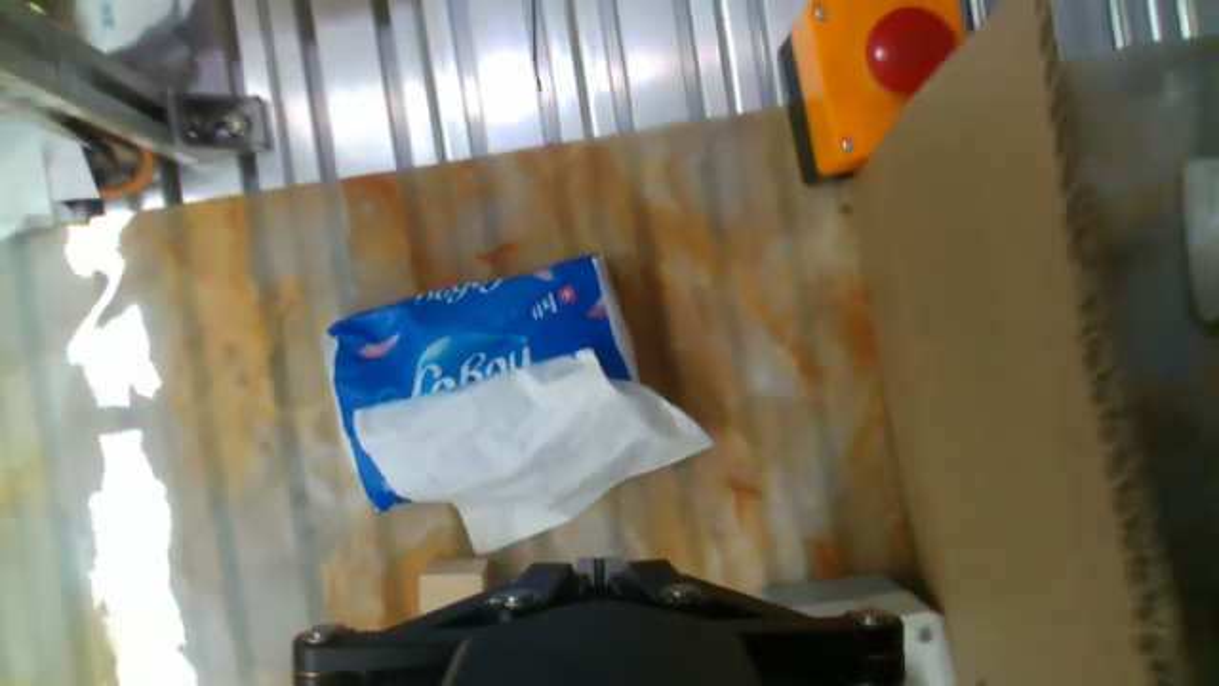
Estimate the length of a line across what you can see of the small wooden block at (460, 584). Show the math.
True size ~ 3.2 cm
Endpoints: (420, 588), (486, 583)
Size in the image = sqrt((486 - 420)**2 + (588 - 583)**2) = 66 px
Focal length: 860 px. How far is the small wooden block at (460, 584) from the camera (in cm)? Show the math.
Depth = focal length * true size / size in the image = 860 * 3.2 / 66 = 41.7 cm
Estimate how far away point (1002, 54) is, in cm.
20.7
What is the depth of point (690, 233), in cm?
46.2
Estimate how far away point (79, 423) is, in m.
0.44
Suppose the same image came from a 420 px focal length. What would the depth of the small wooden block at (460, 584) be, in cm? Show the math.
Depth = focal length * true size / size in the image = 420 * 3.2 / 66 = 20.4 cm
